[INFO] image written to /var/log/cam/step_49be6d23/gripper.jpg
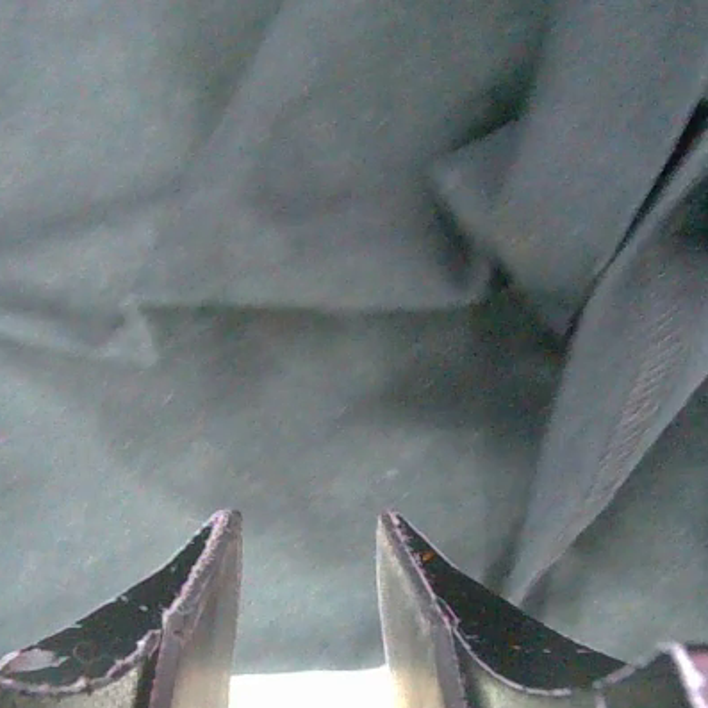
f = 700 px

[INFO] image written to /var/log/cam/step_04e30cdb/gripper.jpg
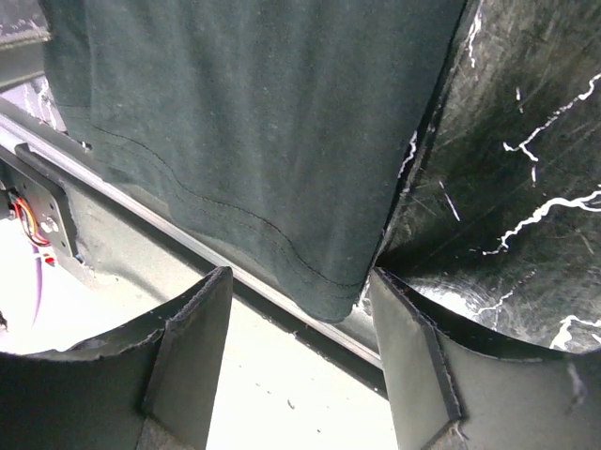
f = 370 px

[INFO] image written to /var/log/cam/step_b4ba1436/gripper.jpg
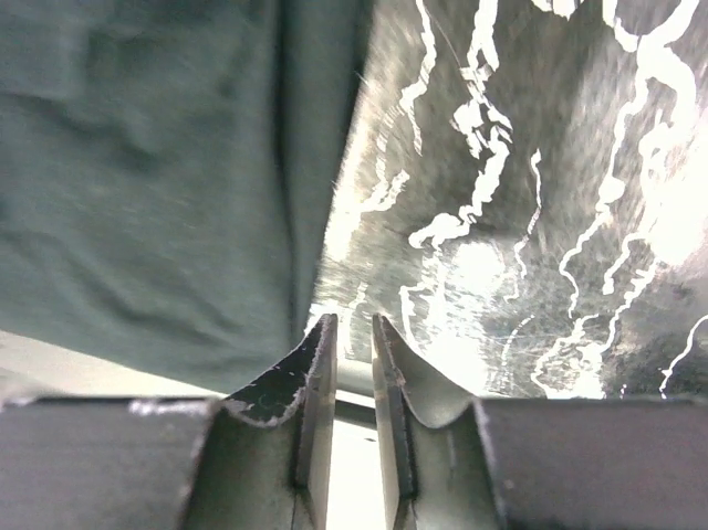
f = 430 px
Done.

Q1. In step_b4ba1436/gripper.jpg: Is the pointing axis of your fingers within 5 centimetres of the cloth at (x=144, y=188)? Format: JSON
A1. {"result": false}

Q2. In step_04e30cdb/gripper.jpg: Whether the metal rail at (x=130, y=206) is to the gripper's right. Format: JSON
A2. {"result": false}

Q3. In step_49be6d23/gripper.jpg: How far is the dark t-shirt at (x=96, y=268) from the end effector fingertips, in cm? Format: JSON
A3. {"result_cm": 9.2}

